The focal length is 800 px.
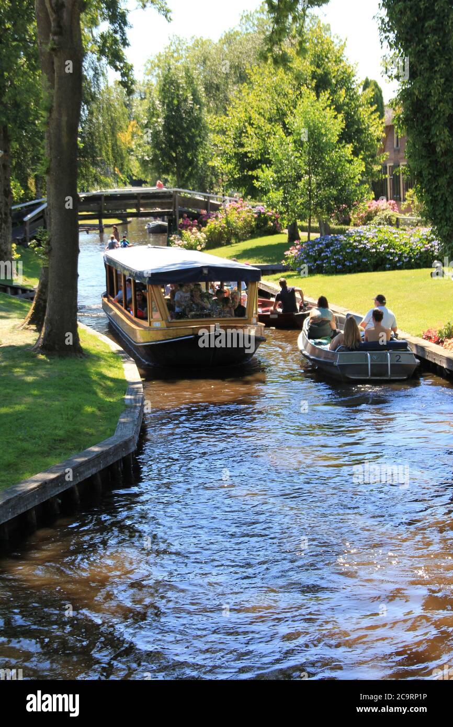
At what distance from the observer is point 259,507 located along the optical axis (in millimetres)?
9836

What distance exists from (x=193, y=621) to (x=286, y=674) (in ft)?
3.81

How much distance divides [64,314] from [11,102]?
39.4ft

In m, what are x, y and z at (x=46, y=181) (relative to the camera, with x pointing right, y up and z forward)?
(-3.44, 3.48, 15.22)

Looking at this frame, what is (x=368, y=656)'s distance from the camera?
6543 mm

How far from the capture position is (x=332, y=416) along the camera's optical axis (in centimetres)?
1390

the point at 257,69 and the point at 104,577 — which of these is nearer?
the point at 104,577

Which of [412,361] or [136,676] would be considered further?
[412,361]

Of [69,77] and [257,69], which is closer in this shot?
[69,77]

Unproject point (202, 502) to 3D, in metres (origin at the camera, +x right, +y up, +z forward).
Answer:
(-0.30, -1.76, 10.07)

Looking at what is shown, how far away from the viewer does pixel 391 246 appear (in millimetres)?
29641

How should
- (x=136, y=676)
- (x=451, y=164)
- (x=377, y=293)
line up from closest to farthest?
1. (x=136, y=676)
2. (x=451, y=164)
3. (x=377, y=293)

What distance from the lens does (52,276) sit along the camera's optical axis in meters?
15.2

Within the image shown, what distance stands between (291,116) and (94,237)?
28346 mm

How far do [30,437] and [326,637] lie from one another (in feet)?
17.7

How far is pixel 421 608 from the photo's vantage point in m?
7.26

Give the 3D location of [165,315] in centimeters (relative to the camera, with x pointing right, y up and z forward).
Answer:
(-136, 107, 1755)

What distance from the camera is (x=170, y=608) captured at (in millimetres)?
7453

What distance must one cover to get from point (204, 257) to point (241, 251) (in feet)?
65.4

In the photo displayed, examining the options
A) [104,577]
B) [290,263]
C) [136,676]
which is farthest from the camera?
[290,263]

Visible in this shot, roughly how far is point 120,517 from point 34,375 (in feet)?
16.5

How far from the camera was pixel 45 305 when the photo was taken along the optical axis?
18.0 meters

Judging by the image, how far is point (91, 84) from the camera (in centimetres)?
3312
